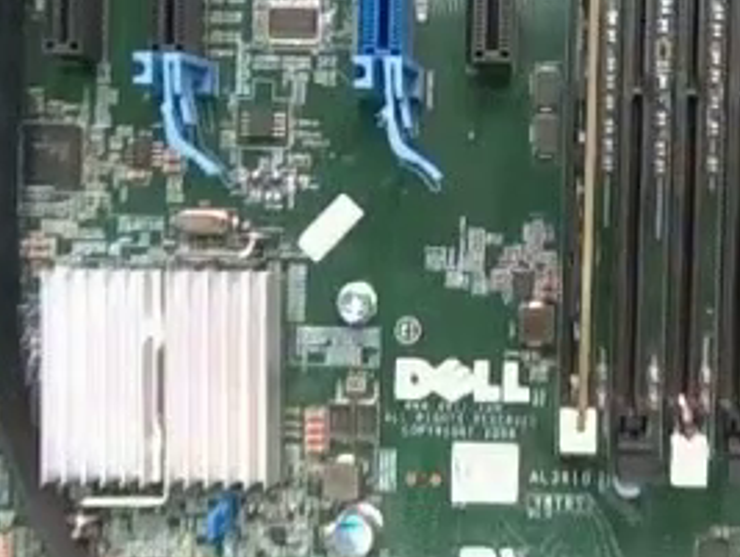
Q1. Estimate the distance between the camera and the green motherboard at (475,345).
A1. 21.5 cm

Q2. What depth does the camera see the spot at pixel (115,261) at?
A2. 22.7 cm

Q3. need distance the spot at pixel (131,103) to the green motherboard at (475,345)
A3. 8.3 cm

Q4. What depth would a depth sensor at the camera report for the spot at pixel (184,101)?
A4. 20.9 cm

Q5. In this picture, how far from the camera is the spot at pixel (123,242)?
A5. 22.6 cm

